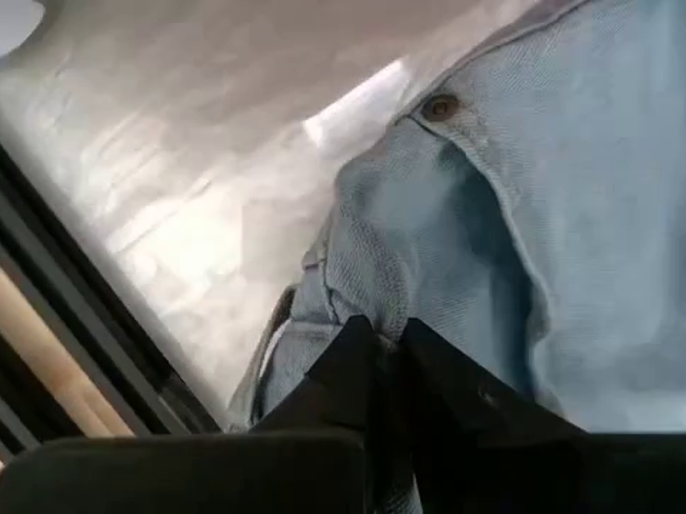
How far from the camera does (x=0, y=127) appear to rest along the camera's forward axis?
0.606 feet

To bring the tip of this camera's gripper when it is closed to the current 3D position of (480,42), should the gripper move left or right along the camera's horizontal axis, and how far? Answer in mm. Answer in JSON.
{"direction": "right", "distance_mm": 41}

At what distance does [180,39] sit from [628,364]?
0.215m

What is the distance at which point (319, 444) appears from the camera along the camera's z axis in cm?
3.5

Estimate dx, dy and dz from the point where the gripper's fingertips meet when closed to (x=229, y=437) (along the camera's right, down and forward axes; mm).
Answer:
(-19, -6, -74)

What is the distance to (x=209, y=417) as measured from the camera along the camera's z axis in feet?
0.658

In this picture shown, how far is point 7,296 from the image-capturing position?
0.194m

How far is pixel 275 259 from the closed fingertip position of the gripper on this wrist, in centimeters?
9.2

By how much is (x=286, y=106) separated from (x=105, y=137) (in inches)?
2.92

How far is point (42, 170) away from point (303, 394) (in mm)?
176

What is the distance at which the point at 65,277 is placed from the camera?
17.5cm

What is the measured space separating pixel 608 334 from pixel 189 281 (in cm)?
16.8

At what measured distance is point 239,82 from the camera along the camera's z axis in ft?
0.588

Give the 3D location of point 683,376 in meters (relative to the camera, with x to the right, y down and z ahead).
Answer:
(0.136, 0.048, 0.181)

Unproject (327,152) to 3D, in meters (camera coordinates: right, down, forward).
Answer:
(-0.006, -0.041, 0.182)

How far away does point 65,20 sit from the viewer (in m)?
0.177

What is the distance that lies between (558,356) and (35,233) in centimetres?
20.2

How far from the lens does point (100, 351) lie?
18.2cm

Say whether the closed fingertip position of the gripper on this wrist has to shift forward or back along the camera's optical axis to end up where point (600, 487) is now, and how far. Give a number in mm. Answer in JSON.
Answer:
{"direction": "back", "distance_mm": 74}

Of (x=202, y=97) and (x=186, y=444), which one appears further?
(x=202, y=97)

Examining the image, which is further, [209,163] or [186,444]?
[209,163]

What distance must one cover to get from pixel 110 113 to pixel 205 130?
0.126ft

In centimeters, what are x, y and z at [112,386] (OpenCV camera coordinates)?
(-9.1, 5.1, 18.1)

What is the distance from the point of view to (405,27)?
173mm

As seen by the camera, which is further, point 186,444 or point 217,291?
point 217,291
